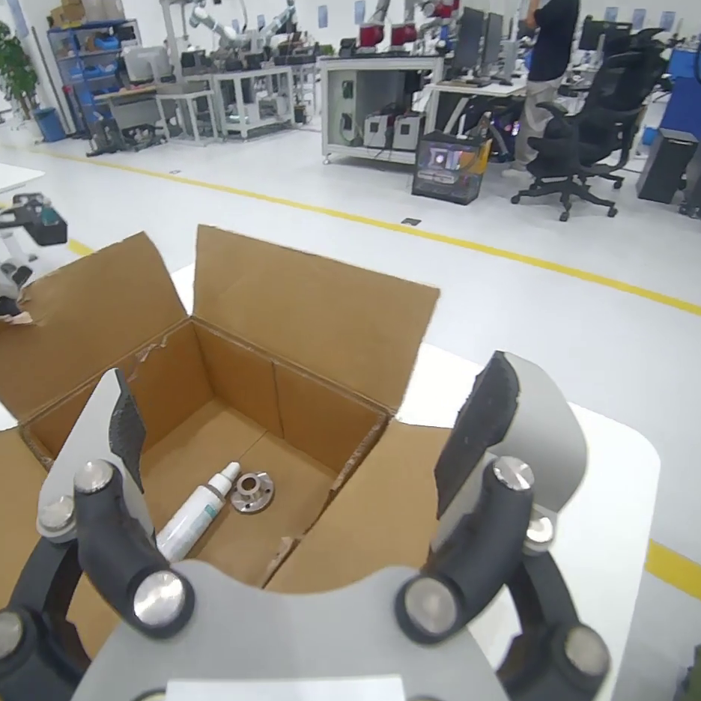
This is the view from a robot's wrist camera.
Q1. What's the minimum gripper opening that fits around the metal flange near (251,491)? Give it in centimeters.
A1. About 5.1 cm.

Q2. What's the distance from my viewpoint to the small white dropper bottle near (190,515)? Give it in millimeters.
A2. About 404 mm.

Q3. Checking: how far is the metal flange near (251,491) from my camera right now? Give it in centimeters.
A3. About 43.3 cm.

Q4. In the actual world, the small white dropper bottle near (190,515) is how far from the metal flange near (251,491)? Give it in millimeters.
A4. About 72 mm.

